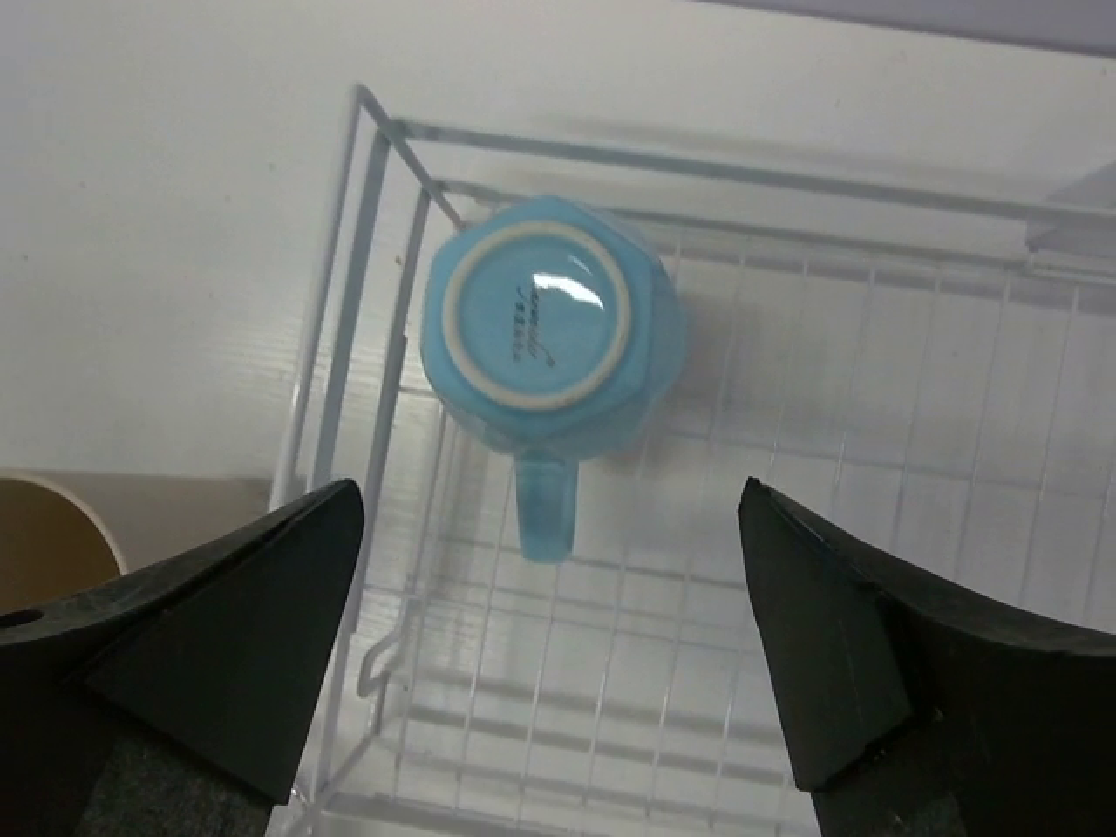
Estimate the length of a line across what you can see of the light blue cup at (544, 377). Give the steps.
Real span ≈ 6.5 cm
Edges: (462, 423), (678, 305)
Span in the image = √((678 − 462)² + (423 − 305)²) = 246 px
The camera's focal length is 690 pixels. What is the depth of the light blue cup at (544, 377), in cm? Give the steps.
Distance from the camera = focal length × real span ÷ span in the image = 690 × 6.5 ÷ 246 = 18.2 cm
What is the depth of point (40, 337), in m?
0.34
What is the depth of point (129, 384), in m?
0.33
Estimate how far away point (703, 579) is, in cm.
31.9
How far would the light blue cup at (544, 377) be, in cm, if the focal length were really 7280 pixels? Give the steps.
Distance from the camera = focal length × real span ÷ span in the image = 7280 × 6.5 ÷ 246 = 192.4 cm
